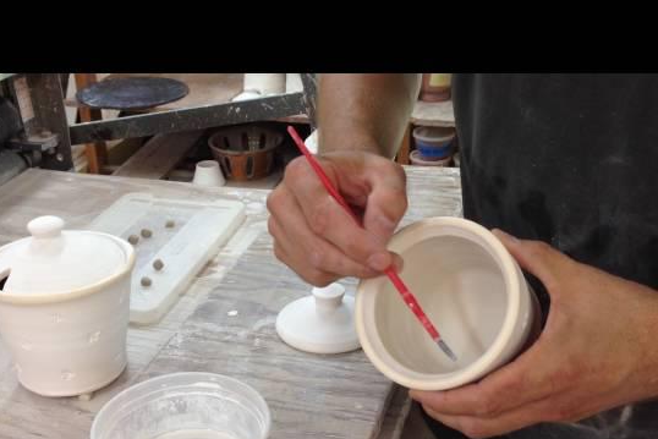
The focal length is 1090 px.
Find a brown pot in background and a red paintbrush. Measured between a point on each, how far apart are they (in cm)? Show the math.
Brown pot in background: at (245, 151), depth ≈ 182.3 cm
Red paintbrush: at (389, 270), depth ≈ 68.9 cm
Gap across the image ≈ 25.1 cm
Depth gap = 182.3 - 68.9 = 113.4 cm
Straight-line distance = √(gap across the image² + depth gap²) = √(25.1² + 113.4²) = 116.1 cm
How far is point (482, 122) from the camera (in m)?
0.83
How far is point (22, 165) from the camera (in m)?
1.18
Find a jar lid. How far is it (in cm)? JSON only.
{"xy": [55, 259], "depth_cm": 75.7}
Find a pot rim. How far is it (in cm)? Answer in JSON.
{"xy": [460, 373], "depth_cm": 64.8}
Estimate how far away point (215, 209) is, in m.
1.07
